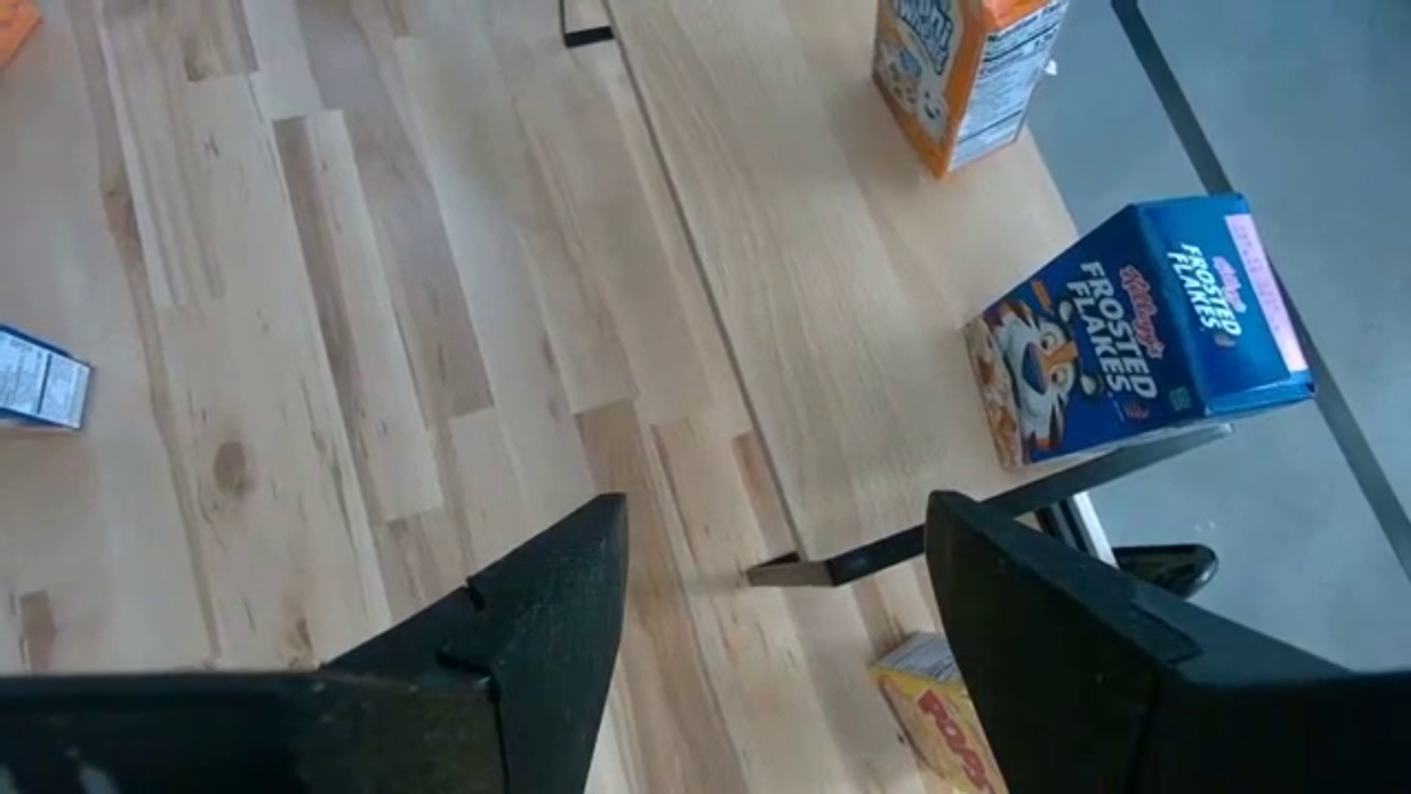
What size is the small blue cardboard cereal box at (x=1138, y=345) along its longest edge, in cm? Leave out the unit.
12.4
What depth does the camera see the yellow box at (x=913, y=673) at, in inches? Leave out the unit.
15.1
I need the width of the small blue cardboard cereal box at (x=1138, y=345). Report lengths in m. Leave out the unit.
0.073
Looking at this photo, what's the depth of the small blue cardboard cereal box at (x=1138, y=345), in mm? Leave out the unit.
239
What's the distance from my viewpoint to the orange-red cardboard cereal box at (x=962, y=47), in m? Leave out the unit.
0.281
